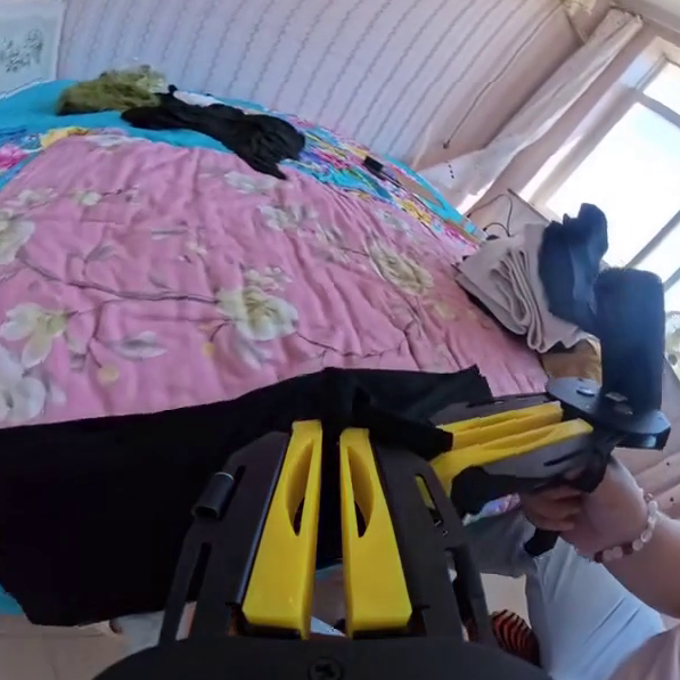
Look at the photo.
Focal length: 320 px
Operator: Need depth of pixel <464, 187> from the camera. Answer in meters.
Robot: About 2.565 m
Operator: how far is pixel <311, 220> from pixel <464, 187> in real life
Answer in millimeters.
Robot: About 2330 mm
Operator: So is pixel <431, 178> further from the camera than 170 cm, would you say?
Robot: Yes
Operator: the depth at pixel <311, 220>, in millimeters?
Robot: About 804 mm
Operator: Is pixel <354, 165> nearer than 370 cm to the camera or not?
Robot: Yes
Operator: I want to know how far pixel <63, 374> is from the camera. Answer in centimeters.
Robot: About 25.5 cm
